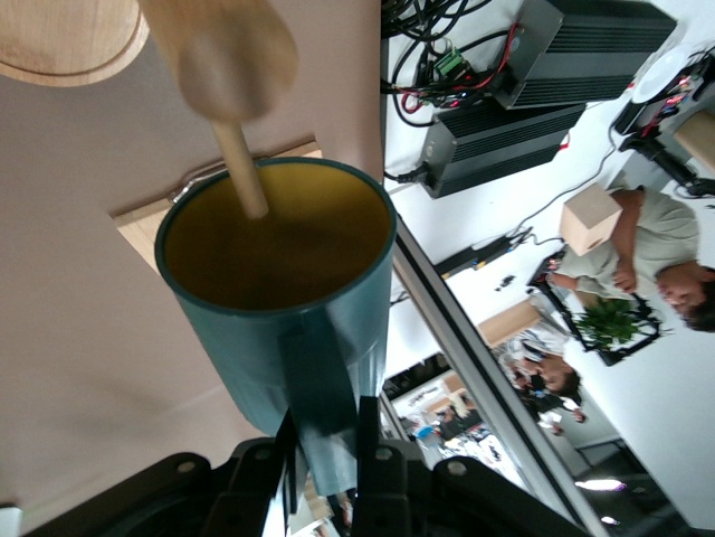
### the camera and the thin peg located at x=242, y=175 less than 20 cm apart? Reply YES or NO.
YES

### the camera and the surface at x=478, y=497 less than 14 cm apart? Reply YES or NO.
YES

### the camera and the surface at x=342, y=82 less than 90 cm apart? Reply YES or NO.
YES

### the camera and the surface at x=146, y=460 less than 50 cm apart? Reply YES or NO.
NO

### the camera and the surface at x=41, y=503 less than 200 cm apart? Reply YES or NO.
YES

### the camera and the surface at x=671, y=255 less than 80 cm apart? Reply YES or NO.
NO

